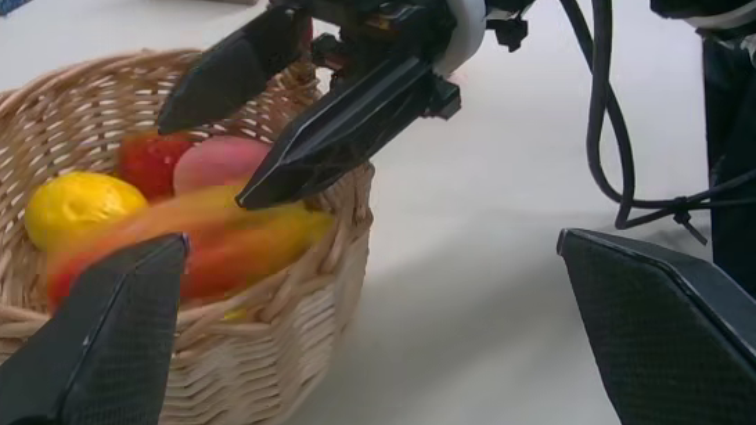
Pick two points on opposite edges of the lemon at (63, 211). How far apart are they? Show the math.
Physical span ≈ 5.3 cm
Opposite edges: (27, 230), (122, 181)
Apparent span = √((122 - 27)² + (230 - 181)²) = 107 px
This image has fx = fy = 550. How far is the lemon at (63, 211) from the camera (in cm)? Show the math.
Distance from the camera = focal length · physical span / apparent span = 550 · 5.3 / 107 = 27.2 cm
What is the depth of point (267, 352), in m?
0.20
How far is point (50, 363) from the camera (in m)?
0.06
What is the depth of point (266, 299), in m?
0.18
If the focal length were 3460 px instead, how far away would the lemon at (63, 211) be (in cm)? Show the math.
Distance from the camera = focal length · physical span / apparent span = 3460 · 5.3 / 107 = 171.4 cm
